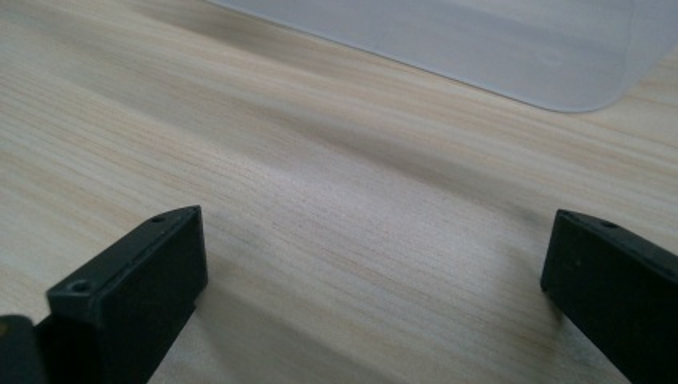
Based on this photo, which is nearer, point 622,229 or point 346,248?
point 622,229

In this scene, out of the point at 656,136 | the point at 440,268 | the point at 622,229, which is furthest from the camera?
the point at 656,136

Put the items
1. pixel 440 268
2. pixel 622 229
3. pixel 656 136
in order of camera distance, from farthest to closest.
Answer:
1. pixel 656 136
2. pixel 440 268
3. pixel 622 229

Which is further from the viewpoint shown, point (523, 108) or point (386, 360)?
point (523, 108)

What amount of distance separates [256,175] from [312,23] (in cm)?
7.5

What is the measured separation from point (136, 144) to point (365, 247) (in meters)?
0.085

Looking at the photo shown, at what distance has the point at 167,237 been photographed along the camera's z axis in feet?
0.211

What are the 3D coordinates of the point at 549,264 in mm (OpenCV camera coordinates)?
(51, 18, 83)

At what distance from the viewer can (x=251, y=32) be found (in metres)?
0.143

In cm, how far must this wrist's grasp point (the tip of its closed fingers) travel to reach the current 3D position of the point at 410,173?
1.9

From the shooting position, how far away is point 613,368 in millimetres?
89

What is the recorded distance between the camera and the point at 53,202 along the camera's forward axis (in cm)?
10.9

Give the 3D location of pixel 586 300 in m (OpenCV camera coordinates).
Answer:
(0.052, 0.023, 0.072)

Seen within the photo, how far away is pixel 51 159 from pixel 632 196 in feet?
0.627

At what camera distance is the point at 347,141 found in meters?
0.119

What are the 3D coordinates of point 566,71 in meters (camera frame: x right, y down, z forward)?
(0.089, -0.047, 0.134)

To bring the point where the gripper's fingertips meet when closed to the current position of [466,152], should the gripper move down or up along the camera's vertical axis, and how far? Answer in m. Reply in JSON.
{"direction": "up", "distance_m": 0.020}

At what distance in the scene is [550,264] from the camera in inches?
3.23

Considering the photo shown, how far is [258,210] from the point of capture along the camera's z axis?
10.8 cm

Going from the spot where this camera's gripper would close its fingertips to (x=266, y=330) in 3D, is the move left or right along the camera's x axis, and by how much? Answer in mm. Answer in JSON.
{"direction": "left", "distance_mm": 28}

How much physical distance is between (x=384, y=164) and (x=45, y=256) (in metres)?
0.106

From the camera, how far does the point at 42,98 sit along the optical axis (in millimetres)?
128

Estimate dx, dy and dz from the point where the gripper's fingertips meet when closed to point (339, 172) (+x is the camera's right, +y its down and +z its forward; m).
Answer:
(-0.008, -0.013, 0.002)

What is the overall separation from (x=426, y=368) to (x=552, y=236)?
45mm

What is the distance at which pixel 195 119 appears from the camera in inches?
4.86

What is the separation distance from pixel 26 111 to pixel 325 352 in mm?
135
